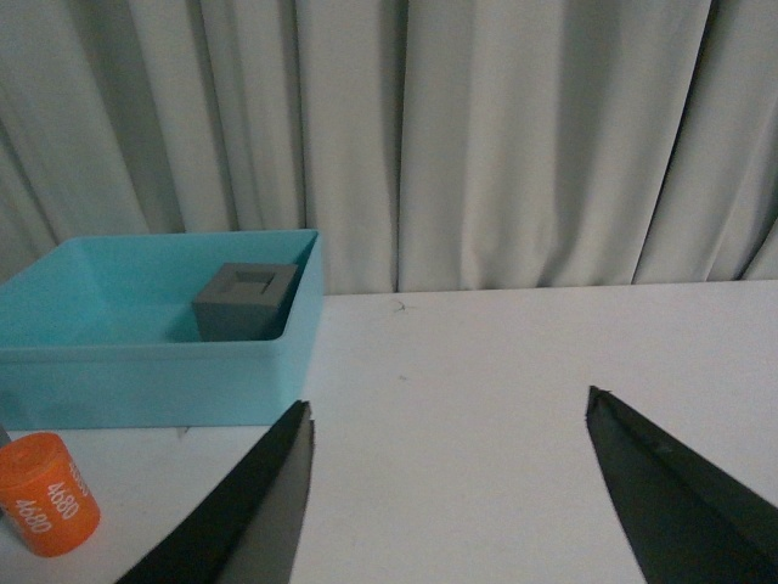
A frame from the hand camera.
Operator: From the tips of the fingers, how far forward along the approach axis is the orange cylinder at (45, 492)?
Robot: It's 13.6 cm.
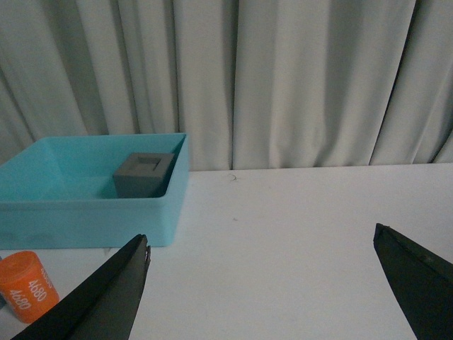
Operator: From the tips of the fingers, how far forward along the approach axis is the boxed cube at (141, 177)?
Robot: It's 33.8 cm.
